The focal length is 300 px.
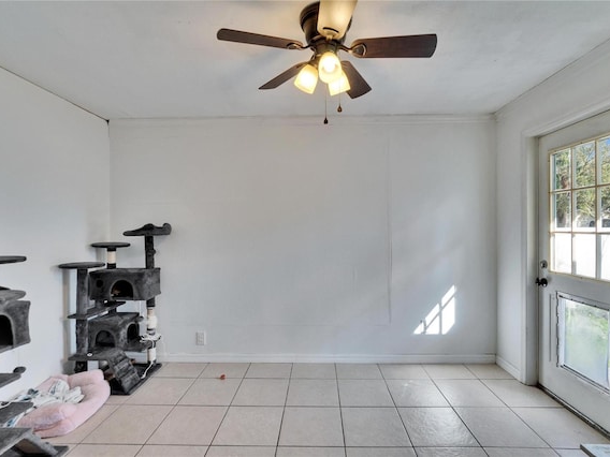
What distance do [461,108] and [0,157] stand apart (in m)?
3.62

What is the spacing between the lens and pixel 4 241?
6.96 ft

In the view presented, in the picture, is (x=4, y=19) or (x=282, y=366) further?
(x=282, y=366)

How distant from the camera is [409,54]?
1.43 m

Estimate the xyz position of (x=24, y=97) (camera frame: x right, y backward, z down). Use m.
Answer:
(-2.03, -2.26, -0.96)

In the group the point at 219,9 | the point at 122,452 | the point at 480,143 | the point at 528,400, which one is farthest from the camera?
the point at 480,143

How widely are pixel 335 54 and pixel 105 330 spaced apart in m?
2.79

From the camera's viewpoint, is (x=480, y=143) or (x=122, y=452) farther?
(x=480, y=143)

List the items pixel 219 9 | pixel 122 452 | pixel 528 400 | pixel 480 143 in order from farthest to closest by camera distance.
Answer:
pixel 480 143 → pixel 528 400 → pixel 122 452 → pixel 219 9

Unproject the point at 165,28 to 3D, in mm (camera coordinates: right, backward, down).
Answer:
(-761, -1683, -1102)

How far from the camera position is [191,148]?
304 centimetres

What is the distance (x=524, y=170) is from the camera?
8.09ft

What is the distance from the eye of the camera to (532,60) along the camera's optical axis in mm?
1950

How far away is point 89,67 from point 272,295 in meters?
2.29

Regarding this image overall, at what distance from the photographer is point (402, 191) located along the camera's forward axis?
2.93 metres

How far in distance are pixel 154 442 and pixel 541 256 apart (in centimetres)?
314

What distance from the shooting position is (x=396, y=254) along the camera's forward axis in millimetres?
2932

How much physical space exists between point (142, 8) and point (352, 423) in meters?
2.75

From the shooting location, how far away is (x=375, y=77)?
2.17m

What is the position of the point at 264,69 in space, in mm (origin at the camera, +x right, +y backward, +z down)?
(-273, -2086, -1101)

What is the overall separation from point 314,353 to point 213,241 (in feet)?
4.91

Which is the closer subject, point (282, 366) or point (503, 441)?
point (503, 441)

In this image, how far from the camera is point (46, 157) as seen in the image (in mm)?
2430
